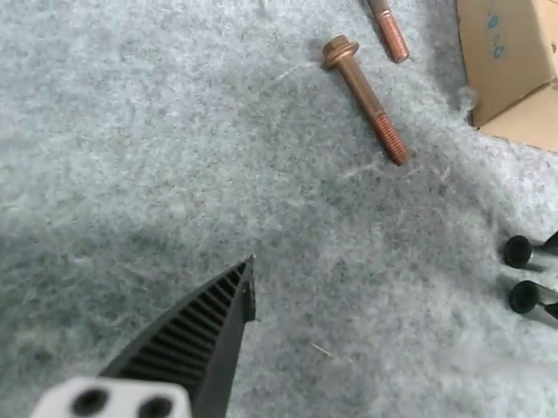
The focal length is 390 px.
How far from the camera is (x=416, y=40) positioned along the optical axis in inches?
9.78

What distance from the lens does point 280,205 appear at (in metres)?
0.176

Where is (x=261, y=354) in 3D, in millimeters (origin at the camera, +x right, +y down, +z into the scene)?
(-7, 56, 151)

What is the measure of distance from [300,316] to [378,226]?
6.0cm

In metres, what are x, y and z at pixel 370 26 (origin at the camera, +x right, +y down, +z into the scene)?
(0.055, -0.111, 0.238)

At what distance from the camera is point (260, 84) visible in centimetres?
19.6

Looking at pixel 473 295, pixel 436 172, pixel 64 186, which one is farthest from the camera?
pixel 436 172

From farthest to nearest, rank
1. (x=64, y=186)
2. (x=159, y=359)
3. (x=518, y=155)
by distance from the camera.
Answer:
(x=518, y=155), (x=64, y=186), (x=159, y=359)

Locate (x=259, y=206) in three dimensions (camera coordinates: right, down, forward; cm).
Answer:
(-0.9, -0.1, 17.3)

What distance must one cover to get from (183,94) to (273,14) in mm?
77

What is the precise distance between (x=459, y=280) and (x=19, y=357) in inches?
7.30

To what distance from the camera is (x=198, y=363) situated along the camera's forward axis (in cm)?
8.7

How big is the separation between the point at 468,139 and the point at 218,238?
0.530 feet

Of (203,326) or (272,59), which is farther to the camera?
(272,59)

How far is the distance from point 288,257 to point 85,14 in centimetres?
14.3

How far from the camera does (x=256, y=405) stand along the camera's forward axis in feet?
0.476

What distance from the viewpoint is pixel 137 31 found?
0.605 ft

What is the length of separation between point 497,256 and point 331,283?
0.098 m

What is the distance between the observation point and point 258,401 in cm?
14.5

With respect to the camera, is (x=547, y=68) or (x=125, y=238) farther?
(x=547, y=68)

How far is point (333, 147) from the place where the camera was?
19.7 cm

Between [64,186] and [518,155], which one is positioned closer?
[64,186]

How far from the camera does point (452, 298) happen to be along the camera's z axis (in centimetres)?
18.8
